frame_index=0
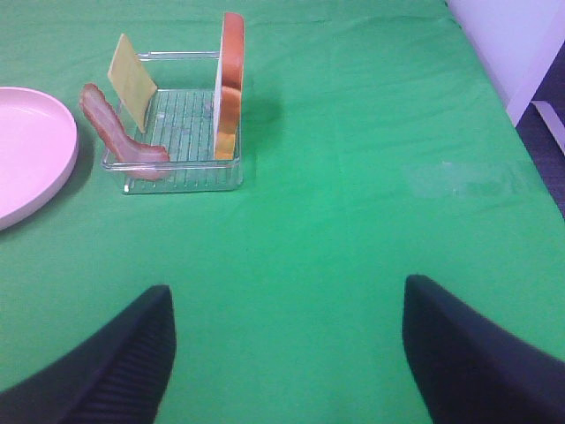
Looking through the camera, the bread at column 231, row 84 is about 41.4 cm away.
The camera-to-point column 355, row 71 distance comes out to 60.2 cm.
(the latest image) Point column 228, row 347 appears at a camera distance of 36.1 cm.
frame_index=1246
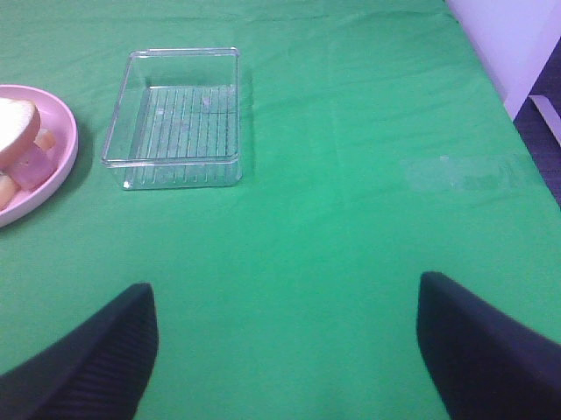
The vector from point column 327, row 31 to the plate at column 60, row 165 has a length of 41.6 cm.
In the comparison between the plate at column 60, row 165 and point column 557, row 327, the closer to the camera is point column 557, row 327.
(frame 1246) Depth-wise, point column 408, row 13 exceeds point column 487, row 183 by 21.3 cm.
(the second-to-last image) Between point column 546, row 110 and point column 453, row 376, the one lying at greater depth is point column 546, row 110.
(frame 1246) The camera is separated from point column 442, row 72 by 59.6 cm.
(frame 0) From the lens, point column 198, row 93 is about 56.7 cm away.
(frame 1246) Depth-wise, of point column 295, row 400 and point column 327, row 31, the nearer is point column 295, row 400.
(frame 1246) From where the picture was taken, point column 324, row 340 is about 36.4 cm away.
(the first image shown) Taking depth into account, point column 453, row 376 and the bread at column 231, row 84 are 36.2 cm apart.
